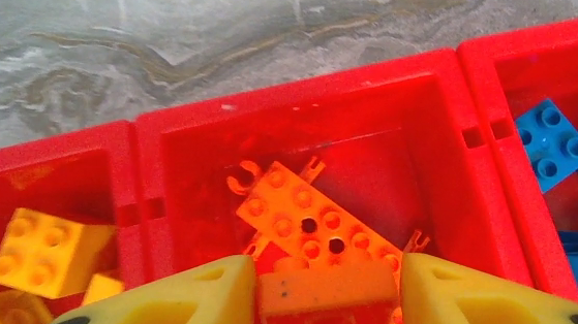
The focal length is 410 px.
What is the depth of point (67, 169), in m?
0.154
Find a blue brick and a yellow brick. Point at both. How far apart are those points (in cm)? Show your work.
Blue brick: at (557, 150), depth ≈ 17.3 cm
Yellow brick: at (50, 254), depth ≈ 17.0 cm
Offset across the image ≈ 22.1 cm
Depth offset = 17.3 − 17.0 = 0.3 cm
Distance = √(offset across the image² + depth offset²) = √(22.1² + 0.3²) = 22.1 cm
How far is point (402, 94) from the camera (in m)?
0.161
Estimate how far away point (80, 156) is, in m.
0.145
